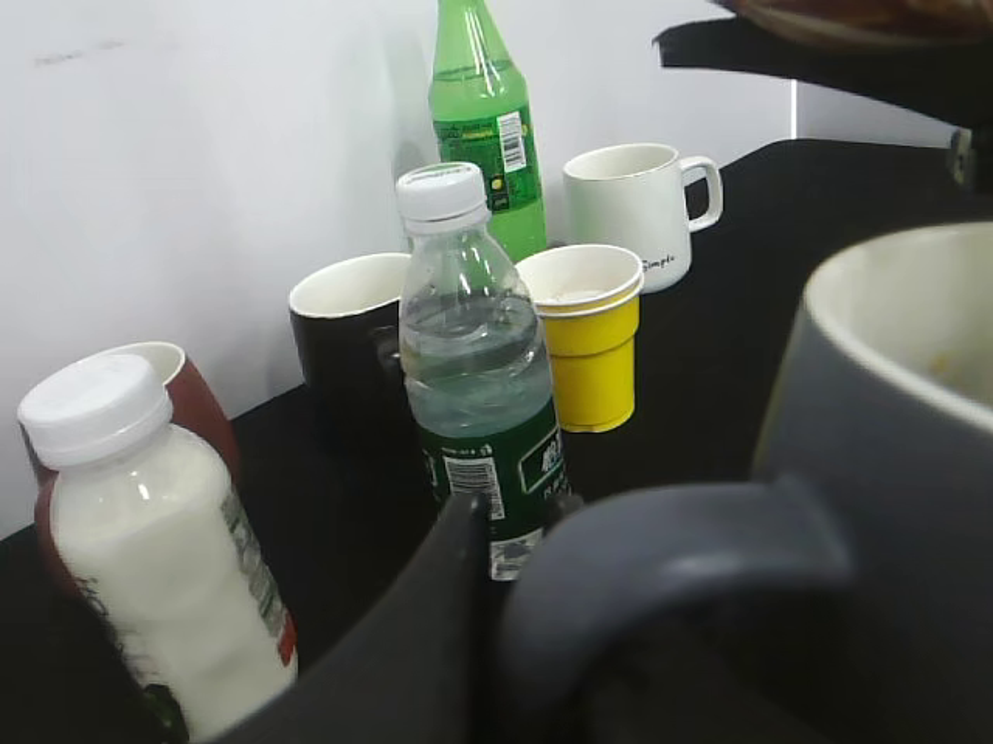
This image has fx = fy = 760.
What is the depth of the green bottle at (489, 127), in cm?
46.9
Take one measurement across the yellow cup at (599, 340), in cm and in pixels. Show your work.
Real size ≈ 10.4 cm
Edge pixels: (573, 245), (623, 424)
Size in pixels = √((623 − 573)² + (424 − 245)²) = 186 px
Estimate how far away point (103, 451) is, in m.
0.23
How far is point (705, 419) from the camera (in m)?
0.40
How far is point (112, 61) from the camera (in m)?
0.40
